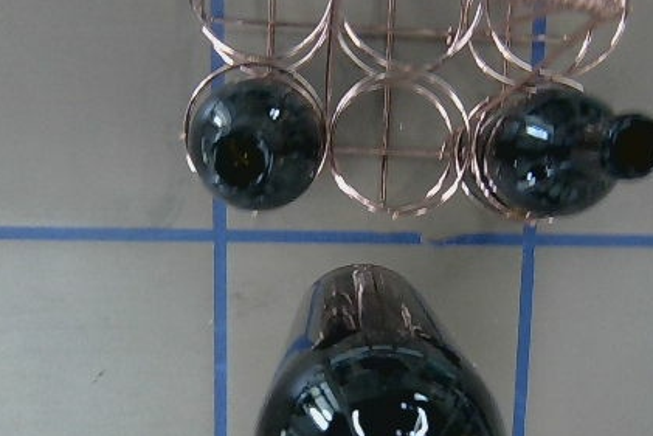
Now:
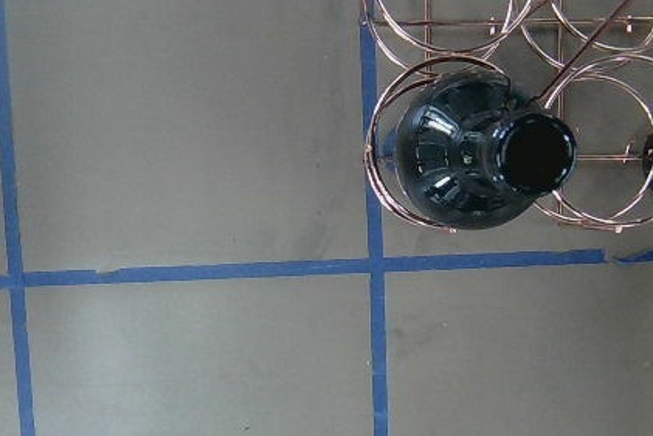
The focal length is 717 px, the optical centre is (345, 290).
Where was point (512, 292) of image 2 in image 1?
[339, 265]
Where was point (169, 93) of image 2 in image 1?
[36, 70]
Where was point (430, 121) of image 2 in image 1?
[215, 117]
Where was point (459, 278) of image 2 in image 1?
[293, 250]
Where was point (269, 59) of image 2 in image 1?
[127, 44]
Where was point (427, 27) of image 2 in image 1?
[269, 27]
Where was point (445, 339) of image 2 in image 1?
[279, 303]
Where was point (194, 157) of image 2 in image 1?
[57, 129]
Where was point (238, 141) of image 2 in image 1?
[97, 117]
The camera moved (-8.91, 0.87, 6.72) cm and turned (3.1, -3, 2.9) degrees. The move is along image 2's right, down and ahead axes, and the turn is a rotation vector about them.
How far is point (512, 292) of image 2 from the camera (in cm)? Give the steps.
Same point in image 1: (339, 265)
Lens distortion: small
Corrected for the turn = (339, 265) rotated by (-3.1, 3, -2.9) degrees = (376, 303)
Shift in x = 376 - 512 = -136 px
Pixels from centre = 376 - 345 = 31 px
Depth = (focal length · move right - pixels from centre · move ahead) / shift = (717 · (-8.91) - 31 · 6.72) / (-136) = (-6388.47 - 208.32) / (-136) = -6596.79 / (-136) = 48.5 cm
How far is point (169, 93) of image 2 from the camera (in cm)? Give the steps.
Same point in image 1: (36, 70)
Lens distortion: small
Corrected for the turn = (36, 70) rotated by (-3.1, 3, -2.9) degrees = (74, 130)
Shift in x = 74 - 169 = -95 px
Pixels from centre = 74 - 345 = -271 px
Depth = (focal length · move right - pixels from centre · move ahead) / shift = (717 · (-8.91) - (-271) · 6.72) / (-95) = (-6388.47 - (-1821.12)) / (-95) = -4567.35 / (-95) = 48.1 cm
